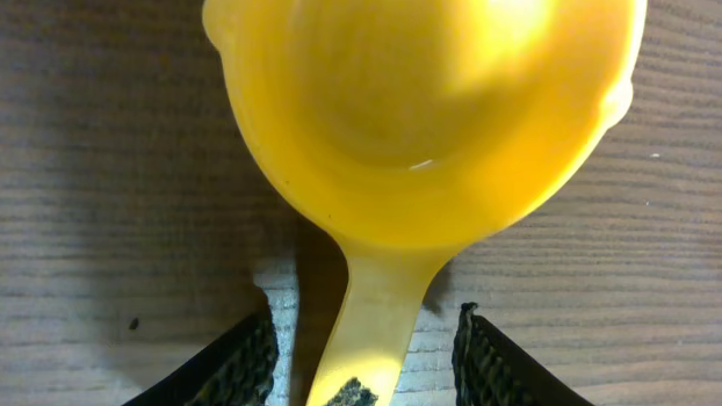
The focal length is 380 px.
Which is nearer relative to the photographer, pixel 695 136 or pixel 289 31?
pixel 289 31

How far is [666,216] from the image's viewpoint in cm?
11.9

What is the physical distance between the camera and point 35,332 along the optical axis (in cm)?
8.6

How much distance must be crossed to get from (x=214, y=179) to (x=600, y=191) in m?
0.107

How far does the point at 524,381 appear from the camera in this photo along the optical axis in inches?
2.46

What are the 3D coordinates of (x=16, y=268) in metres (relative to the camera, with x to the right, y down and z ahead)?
(-0.074, 0.014, 0.082)

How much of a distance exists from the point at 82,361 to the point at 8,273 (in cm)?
2.6

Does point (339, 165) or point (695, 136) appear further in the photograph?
point (695, 136)

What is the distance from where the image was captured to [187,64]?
78mm

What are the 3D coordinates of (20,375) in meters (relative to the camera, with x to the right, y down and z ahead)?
(-0.079, 0.040, 0.088)

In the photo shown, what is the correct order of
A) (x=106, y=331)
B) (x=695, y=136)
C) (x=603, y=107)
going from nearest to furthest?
(x=603, y=107), (x=106, y=331), (x=695, y=136)

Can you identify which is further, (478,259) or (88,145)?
(478,259)

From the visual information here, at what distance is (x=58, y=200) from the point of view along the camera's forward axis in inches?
3.14

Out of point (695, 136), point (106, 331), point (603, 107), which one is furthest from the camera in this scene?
point (695, 136)

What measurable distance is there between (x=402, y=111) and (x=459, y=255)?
0.146ft

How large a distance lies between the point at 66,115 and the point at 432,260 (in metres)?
0.080

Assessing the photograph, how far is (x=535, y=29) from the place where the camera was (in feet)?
0.254

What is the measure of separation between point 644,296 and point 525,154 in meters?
0.093

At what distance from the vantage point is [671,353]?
5.50 inches

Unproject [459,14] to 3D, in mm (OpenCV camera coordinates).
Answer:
(22, -41, 82)

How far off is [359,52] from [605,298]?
113 mm

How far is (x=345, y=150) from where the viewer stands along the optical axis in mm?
84

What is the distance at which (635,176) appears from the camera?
0.112 meters
